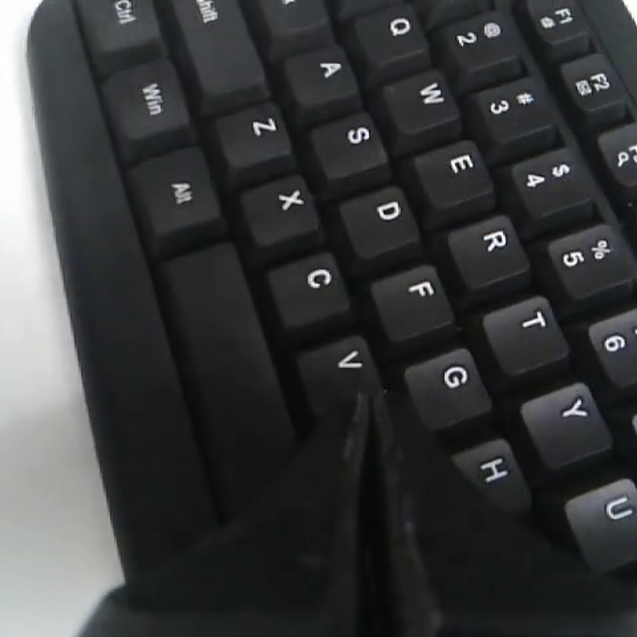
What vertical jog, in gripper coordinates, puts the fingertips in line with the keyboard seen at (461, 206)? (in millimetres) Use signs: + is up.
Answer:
41
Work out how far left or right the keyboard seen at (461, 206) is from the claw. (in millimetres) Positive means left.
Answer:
-21
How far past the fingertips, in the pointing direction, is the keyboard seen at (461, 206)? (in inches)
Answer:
1.6
